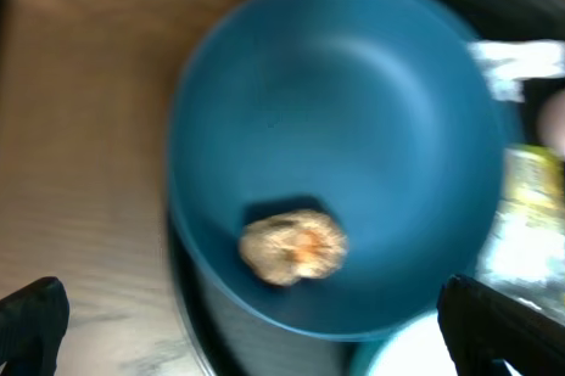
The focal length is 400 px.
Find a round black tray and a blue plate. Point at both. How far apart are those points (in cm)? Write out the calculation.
Round black tray: pixel (515, 10), depth ≈ 29.5 cm
Blue plate: pixel (340, 118), depth ≈ 26.9 cm
Gap across the image ≈ 16.2 cm
Depth gap = 29.5 - 26.9 = 2.6 cm
Total distance = √(gap across the image² + depth gap²) = √(16.2² + 2.6²) = 16.4 cm
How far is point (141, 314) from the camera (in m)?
0.244
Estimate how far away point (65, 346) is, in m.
0.236
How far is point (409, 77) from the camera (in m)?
0.260
